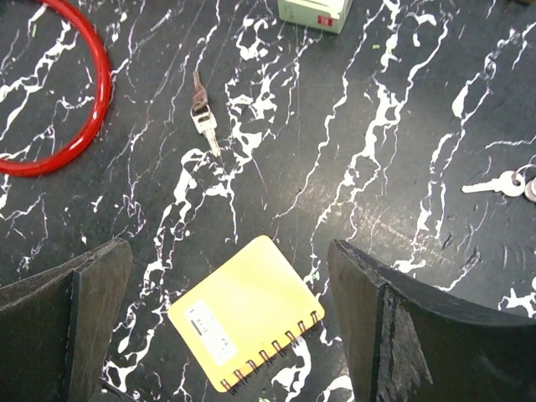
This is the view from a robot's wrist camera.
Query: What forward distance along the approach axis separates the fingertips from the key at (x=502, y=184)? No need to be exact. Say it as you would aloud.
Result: ten centimetres
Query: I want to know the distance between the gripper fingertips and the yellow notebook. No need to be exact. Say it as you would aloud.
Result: fifteen centimetres
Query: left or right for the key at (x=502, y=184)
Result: right
